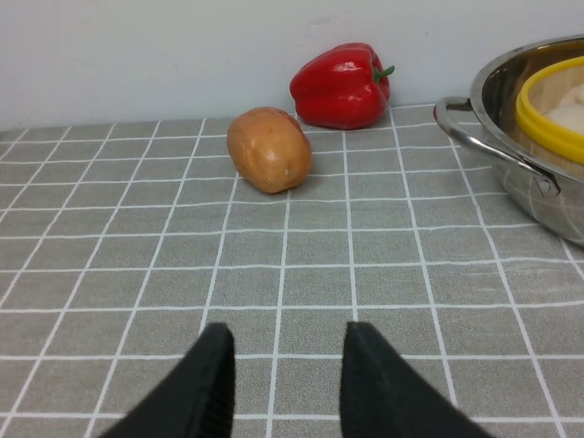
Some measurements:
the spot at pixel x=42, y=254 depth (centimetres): 40.1
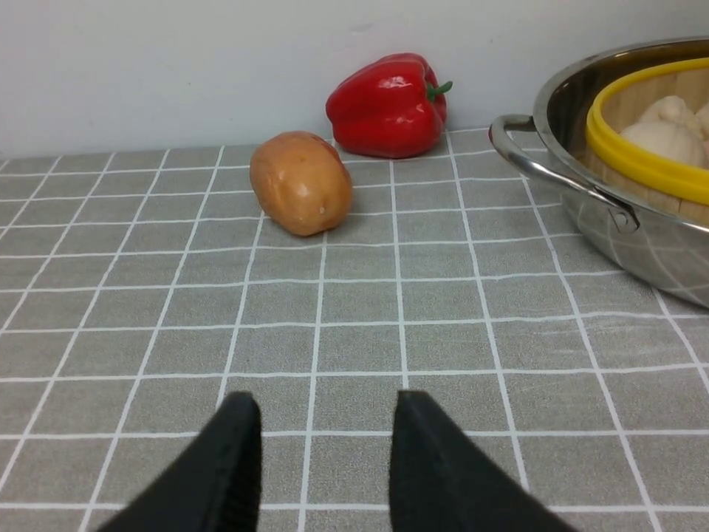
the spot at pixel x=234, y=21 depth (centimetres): 51.0
